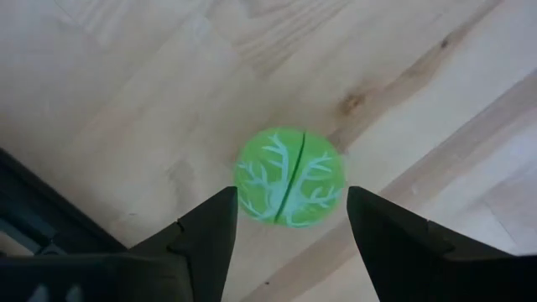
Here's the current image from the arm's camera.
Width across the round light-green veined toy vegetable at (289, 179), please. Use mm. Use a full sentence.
The true width of the round light-green veined toy vegetable at (289, 179) is 53 mm.
